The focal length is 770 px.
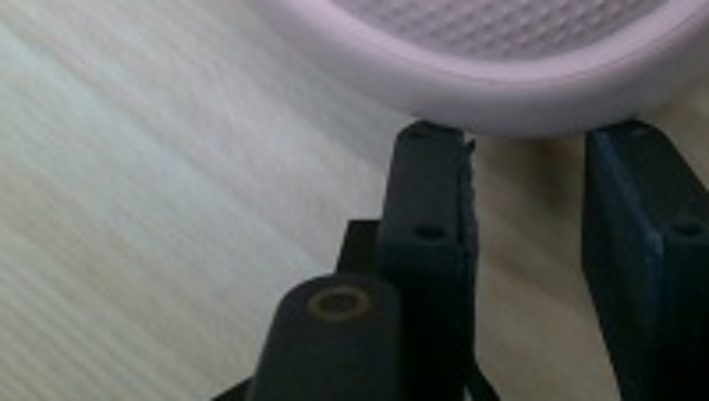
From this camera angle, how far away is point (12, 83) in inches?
5.30

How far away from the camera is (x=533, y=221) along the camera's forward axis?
0.382 feet

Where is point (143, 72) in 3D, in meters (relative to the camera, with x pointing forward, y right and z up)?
(0.129, -0.033, 0.021)

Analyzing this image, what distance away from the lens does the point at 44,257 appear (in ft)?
0.45

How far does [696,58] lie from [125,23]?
3.55 inches

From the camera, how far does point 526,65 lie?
0.08 meters

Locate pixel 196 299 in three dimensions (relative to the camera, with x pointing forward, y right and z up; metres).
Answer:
(0.132, -0.025, -0.016)

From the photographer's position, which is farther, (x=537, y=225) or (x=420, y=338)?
(x=537, y=225)

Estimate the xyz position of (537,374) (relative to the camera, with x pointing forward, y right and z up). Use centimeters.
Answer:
(12.0, 2.9, -2.7)

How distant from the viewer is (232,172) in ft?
0.42

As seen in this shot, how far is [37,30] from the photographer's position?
13.2cm

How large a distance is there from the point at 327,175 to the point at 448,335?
0.177ft

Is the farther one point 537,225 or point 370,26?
point 537,225

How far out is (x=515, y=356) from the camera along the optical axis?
0.12 metres

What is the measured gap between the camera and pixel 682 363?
71 mm

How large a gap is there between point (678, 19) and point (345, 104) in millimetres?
58

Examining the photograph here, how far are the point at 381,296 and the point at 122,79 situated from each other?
7.7 cm

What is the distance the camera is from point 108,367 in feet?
0.45

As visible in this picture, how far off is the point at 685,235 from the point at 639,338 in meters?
0.01

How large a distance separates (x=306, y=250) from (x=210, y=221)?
0.054 feet
